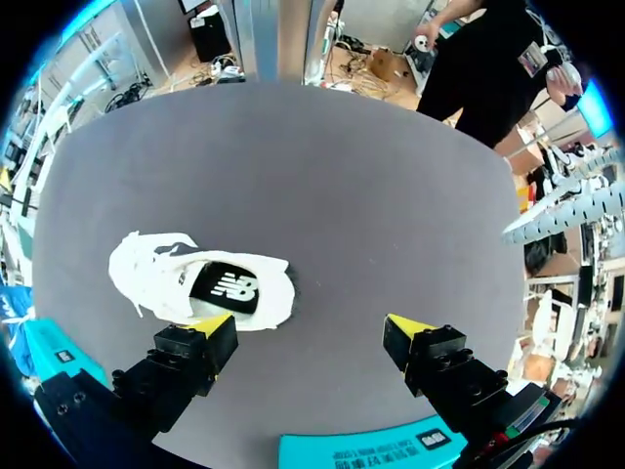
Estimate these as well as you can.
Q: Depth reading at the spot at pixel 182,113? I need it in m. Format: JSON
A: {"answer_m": 0.299}
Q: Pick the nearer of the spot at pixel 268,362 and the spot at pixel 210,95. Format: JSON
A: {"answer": "spot at pixel 268,362"}
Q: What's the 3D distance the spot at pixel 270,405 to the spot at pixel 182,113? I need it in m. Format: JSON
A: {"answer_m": 0.549}
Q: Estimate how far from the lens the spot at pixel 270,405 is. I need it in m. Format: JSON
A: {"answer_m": 0.238}
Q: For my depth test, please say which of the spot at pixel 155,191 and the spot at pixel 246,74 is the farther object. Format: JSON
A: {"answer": "spot at pixel 246,74"}
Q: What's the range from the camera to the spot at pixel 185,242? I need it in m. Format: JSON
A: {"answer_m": 0.254}
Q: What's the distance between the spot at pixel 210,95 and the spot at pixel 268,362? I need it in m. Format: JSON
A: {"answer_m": 0.495}
